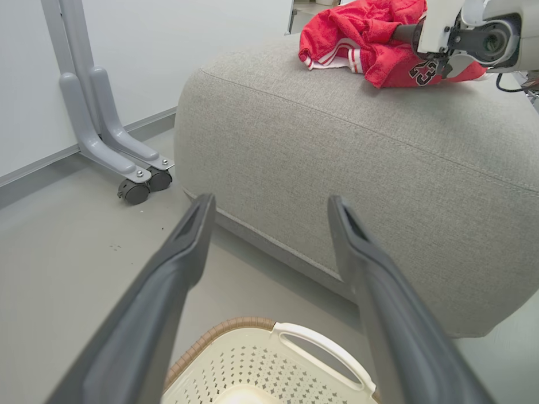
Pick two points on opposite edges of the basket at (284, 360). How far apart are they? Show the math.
Physical size ≈ 17.4 cm
Opposite edges: (178, 360), (356, 360)
Size in the image = 356 − 178 = 178 px
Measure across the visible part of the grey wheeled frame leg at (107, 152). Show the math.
Physical size ≈ 27.3 cm
Opposite edges: (62, 93), (144, 200)
Size in the image = √((144 − 62)² + (200 − 93)²) = 135 px
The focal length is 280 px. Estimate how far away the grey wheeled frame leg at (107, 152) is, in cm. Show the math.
Distance = focal length × physical size / size in the image = 280 × 27.3 / 135 = 56.6 cm
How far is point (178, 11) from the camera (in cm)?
73.2
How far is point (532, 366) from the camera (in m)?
0.454
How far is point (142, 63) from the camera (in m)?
0.700
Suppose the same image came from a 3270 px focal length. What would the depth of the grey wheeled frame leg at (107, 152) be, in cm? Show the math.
Distance = focal length × physical size / size in the image = 3270 × 27.3 / 135 = 661.3 cm
